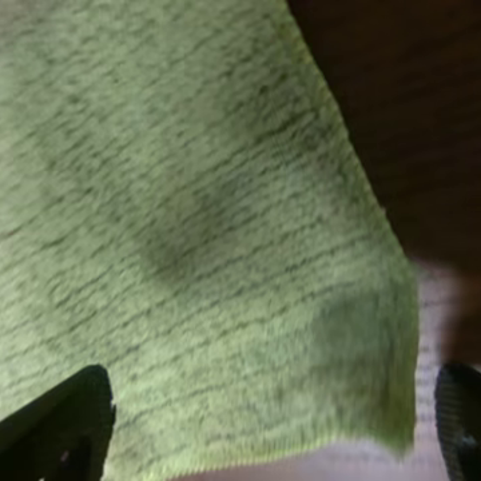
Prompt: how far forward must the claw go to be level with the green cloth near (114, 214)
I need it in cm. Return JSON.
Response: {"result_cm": 3.4}

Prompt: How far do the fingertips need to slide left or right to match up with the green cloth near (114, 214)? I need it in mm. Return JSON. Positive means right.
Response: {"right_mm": -40}

